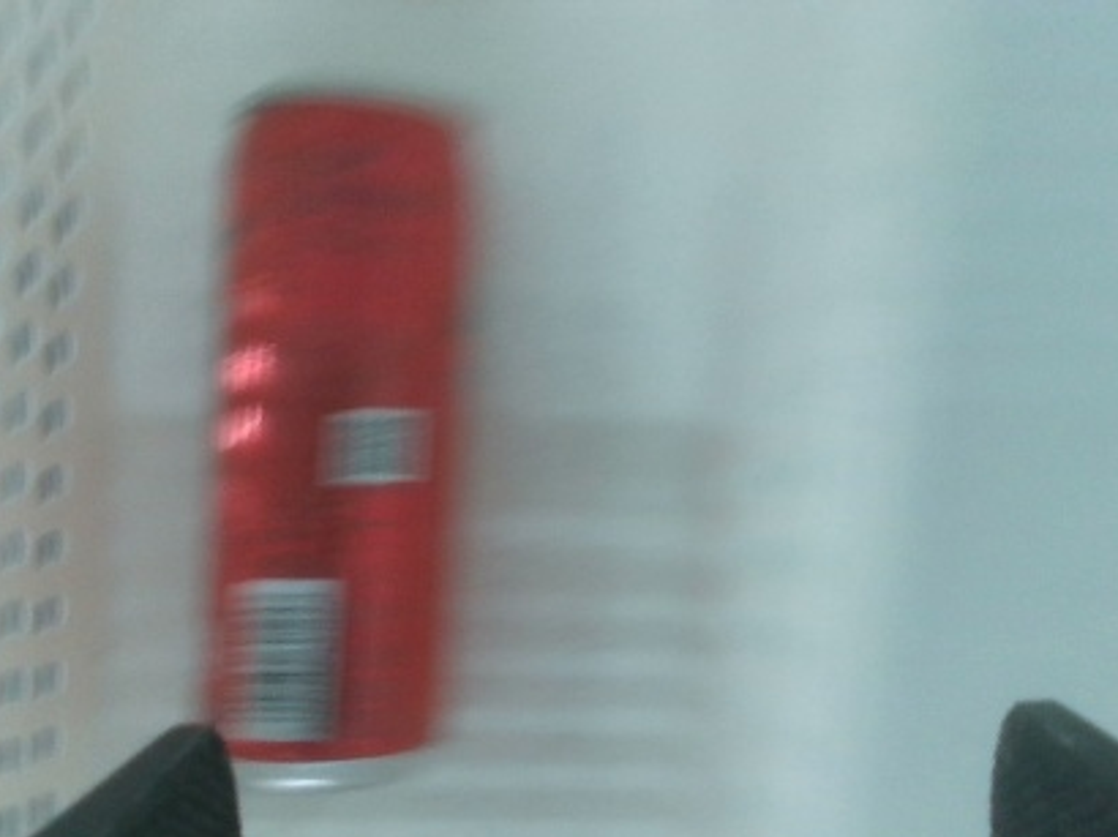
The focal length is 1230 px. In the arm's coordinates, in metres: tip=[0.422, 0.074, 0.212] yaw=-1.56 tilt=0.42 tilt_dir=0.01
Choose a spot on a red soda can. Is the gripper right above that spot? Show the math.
Red soda can: at (334, 432)
Going straight down, the gripper lands at: (602, 638)
Offset right in the image ≈ -0.052 m
Offset up in the image ≈ 0.049 m
Image right, in the arm's axes = (cos(yaw), sin(yaw)) = (cos(-1.56), sin(-1.56)) = (0.011, -1.000)
Image up, in the arm's axes = (-sin(yaw), cos(yaw)) = (1.000, 0.011)
Move = offset right × image right + offset up × image up = -0.052 × (0.011, -1.000) + 0.049 × (1.000, 0.011) = (0.048, 0.053) m
New position = tip + move = (0.422, 0.074) + (0.048, 0.053) = (0.470, 0.127) m
Distance to move = √(0.048² + 0.053²) = 0.072 m
Lined up (within 0.02 m)? 0.072 ≥ 0.02, so no
